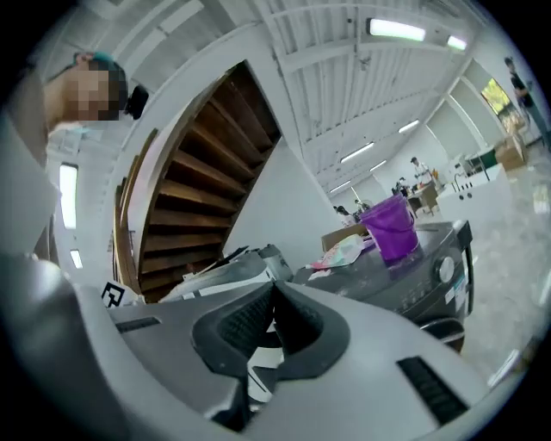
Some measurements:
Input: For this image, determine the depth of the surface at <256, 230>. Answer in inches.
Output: 71.6 inches.
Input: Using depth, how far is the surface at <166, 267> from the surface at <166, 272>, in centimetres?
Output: 25.0 centimetres.
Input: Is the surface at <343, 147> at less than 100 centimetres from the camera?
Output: No.
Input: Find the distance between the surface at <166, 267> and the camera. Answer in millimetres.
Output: 1145 millimetres.
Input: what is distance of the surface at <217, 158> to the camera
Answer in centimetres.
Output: 119.4 centimetres.
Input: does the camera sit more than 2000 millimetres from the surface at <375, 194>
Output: Yes.
